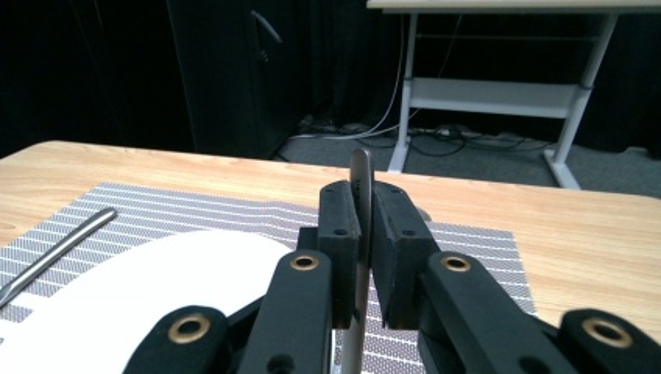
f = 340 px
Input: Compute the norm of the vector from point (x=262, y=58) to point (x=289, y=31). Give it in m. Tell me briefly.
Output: roughly 0.35 meters
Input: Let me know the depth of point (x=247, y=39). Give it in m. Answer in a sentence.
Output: I'd say 1.31 meters.
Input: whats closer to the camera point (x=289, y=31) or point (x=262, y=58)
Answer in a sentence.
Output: The closer one is point (x=262, y=58).
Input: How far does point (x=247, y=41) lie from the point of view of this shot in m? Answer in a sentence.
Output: Its depth is about 1.31 meters.
